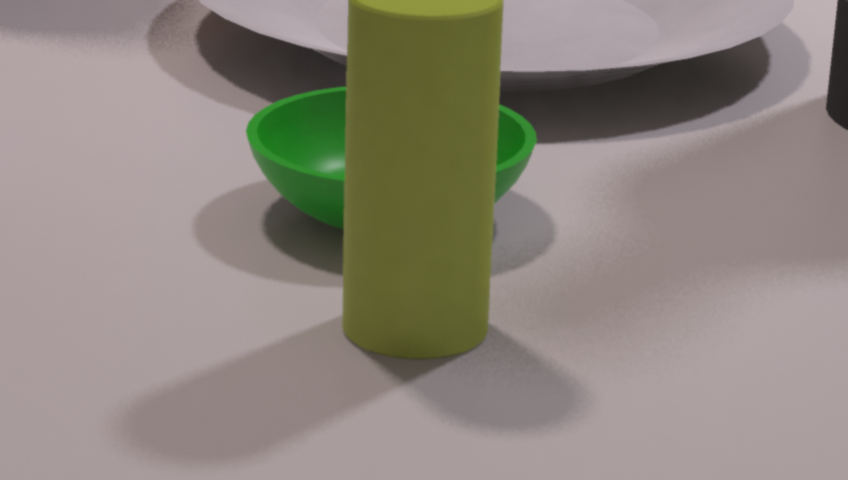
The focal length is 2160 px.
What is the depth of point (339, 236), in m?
0.595
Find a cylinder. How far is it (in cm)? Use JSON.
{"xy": [420, 174], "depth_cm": 50.6}
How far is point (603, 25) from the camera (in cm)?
77.2
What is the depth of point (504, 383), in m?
0.515
